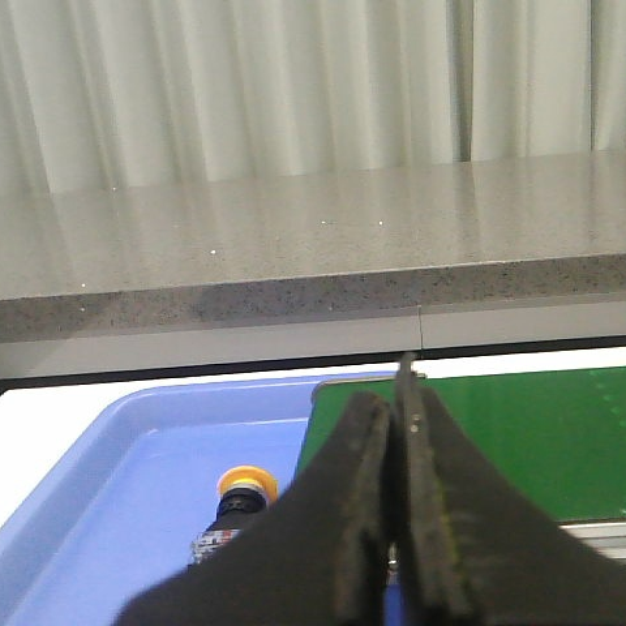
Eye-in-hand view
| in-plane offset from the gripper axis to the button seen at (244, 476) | left: 3.5 in, down: 7.2 in |
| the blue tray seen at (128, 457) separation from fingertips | 17.1 in |
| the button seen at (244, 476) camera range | 16.0 in |
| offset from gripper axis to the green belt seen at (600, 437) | right: 4.7 in, down: 5.2 in |
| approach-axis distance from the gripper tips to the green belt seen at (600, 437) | 8.2 in |
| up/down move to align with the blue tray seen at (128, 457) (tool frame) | down: 8.7 in |
